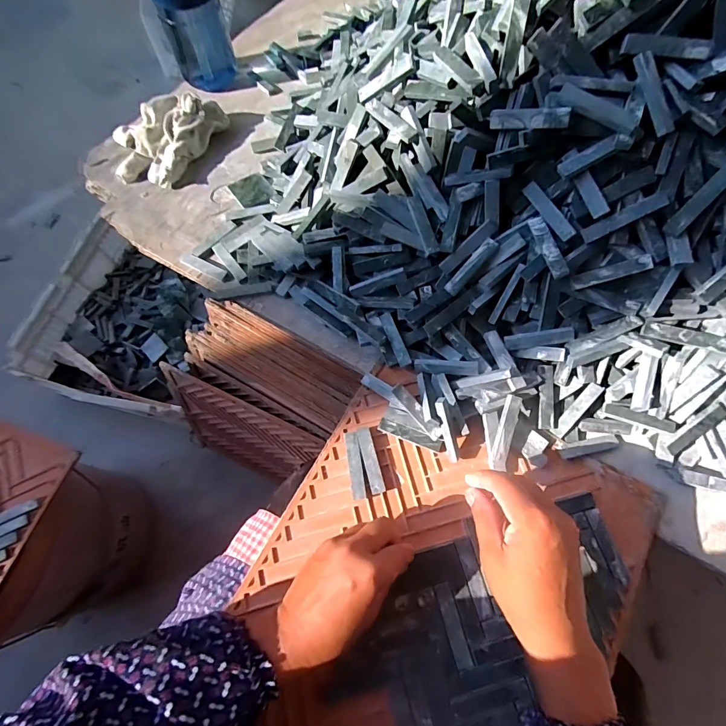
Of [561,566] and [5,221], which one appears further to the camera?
[5,221]

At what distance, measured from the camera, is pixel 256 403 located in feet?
1.917

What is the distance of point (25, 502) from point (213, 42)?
0.615m

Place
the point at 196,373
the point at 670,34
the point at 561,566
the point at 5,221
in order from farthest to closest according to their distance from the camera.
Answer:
the point at 5,221 > the point at 196,373 > the point at 670,34 > the point at 561,566

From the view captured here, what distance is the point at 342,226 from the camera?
0.409 m

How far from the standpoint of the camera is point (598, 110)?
29.5 cm

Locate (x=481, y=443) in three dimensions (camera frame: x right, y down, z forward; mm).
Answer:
(114, 78, 379)

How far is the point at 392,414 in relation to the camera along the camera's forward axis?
38.8 centimetres

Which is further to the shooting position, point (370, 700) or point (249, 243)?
point (249, 243)

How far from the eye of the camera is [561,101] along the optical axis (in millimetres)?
303

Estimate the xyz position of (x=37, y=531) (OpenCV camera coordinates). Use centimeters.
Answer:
(-37.0, 19.1, 44.7)

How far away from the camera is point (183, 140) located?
0.480 metres

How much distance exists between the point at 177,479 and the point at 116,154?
608 mm

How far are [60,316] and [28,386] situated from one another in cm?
13.8

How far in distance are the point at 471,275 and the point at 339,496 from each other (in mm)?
248

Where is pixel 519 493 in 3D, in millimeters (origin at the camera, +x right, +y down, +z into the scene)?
(111, 92, 278)

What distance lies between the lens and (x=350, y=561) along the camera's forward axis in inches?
11.29

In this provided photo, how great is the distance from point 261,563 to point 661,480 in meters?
0.377

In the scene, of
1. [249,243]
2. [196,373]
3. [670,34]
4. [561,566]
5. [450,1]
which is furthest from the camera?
[196,373]

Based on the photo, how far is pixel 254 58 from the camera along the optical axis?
0.581 metres

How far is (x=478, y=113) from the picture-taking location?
13.03 inches

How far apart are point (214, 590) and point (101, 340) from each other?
0.592 metres

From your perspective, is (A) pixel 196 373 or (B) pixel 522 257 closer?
(B) pixel 522 257
